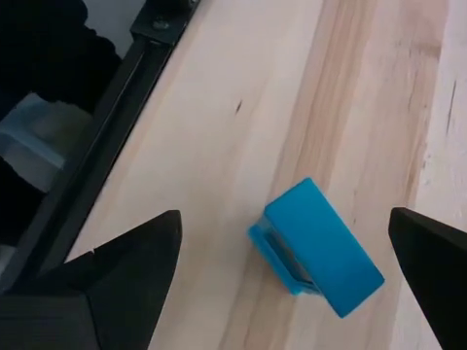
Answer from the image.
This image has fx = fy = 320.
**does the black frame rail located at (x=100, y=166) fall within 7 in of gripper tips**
Yes

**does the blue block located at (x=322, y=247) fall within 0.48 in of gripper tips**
No

